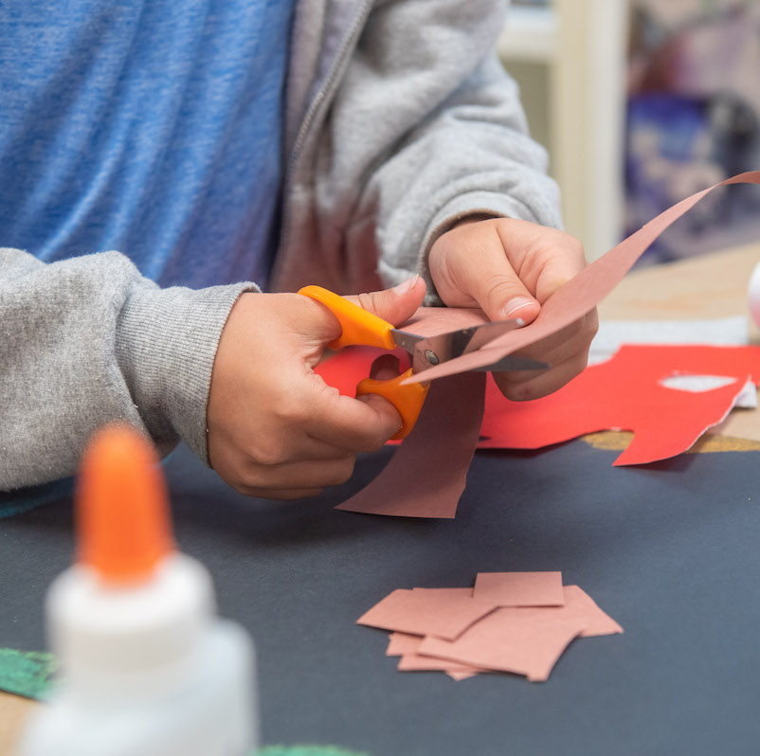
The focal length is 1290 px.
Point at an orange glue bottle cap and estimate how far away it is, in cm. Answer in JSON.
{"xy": [121, 507], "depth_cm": 26.7}
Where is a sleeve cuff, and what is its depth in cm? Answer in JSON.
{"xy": [174, 358], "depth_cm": 46.1}
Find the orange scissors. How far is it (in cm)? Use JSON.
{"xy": [416, 347], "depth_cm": 44.2}
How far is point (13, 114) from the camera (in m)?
0.591
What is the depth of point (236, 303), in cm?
46.6
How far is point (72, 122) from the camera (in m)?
0.610
